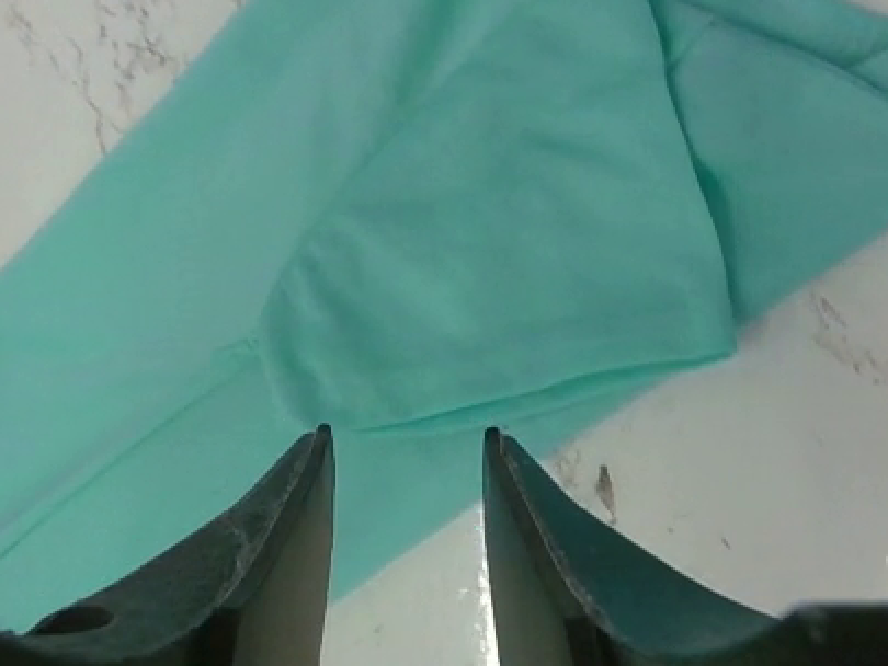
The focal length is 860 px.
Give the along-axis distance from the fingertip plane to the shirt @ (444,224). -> 14.9 cm.
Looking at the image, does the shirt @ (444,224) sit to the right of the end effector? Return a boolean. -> True
